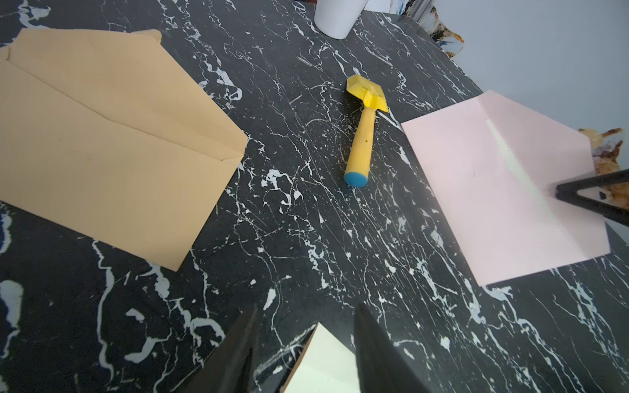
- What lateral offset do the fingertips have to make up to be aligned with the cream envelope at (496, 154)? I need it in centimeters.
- It's 23.7 centimeters right.
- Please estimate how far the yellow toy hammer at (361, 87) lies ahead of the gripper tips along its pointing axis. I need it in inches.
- About 10.1 inches, forward only.
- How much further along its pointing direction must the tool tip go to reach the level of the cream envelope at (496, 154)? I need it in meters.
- 0.203 meters.
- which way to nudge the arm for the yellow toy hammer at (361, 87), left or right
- Confirmed: right.
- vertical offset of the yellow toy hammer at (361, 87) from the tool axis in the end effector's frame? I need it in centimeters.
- Move the gripper 7.1 centimeters up.
